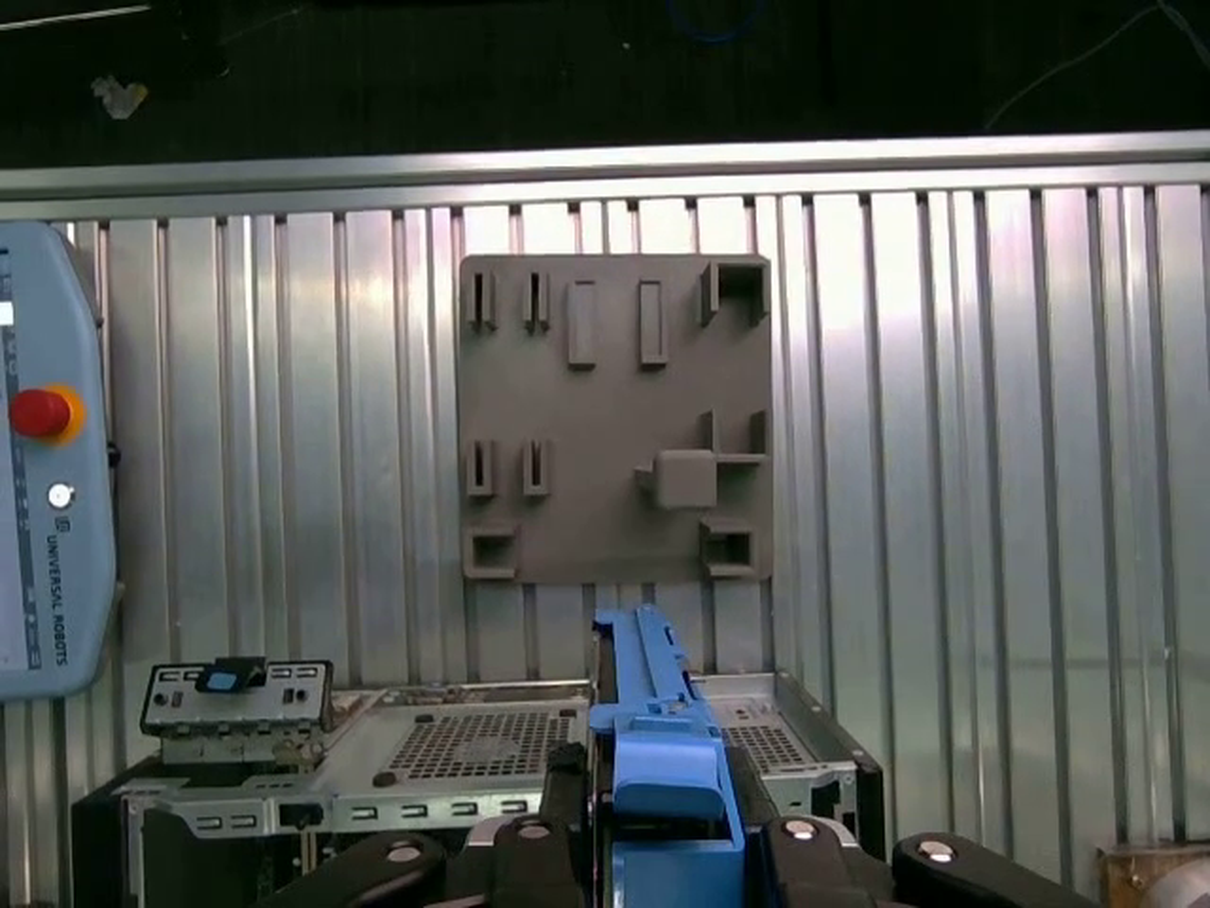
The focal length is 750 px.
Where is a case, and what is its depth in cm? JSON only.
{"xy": [475, 755], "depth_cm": 36.9}
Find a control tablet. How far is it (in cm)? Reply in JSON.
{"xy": [50, 551], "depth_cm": 45.2}
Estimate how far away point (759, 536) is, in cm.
49.5
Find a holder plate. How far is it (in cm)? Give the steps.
Position in the image: (613, 419)
Opposite edges: (614, 256), (614, 583)
Span in the image = 583 - 256 = 327 px
Real span ≈ 21.5 cm
Distance from the camera = focal length × real span / span in the image = 750 × 21.5 / 327 = 49.3 cm
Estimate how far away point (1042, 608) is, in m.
0.51
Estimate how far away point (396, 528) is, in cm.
50.0
